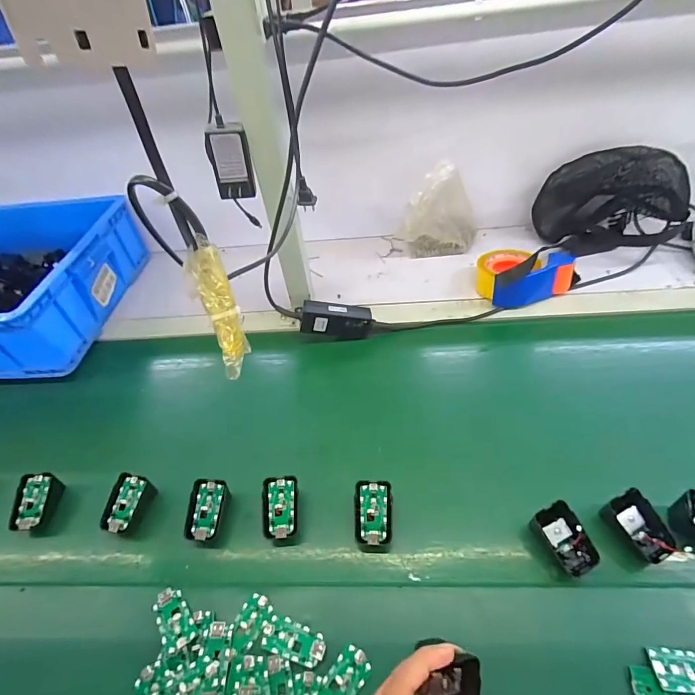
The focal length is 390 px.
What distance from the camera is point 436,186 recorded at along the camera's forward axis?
725mm

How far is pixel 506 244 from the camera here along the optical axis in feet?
2.711

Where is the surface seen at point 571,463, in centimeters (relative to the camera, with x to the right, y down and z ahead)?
(46.8, 24.2, 82.4)

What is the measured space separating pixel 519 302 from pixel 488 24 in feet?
1.402

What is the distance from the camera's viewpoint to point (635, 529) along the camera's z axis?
0.434 meters

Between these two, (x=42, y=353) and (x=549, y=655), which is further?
(x=42, y=353)

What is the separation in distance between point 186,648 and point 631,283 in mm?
848

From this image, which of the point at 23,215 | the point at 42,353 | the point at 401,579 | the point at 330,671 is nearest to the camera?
the point at 330,671

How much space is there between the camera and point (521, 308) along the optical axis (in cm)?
68.4

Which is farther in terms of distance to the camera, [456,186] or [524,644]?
[456,186]

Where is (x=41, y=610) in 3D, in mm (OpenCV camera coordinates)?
(-419, 361, 540)

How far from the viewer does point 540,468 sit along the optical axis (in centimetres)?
83.7

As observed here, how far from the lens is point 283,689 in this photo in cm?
37.7

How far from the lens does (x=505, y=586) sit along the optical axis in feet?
1.401

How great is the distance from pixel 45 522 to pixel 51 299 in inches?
13.41

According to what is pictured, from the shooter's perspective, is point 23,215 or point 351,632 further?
point 23,215

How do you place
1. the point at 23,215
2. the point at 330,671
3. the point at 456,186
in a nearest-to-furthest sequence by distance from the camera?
the point at 330,671
the point at 456,186
the point at 23,215

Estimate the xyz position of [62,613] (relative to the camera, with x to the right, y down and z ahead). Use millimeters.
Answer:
(-401, 373, 554)

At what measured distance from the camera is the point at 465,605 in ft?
1.383

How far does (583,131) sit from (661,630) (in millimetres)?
847

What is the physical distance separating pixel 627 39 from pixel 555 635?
91.4cm

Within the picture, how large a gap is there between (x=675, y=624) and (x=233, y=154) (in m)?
0.704

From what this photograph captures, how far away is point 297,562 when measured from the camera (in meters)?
0.456
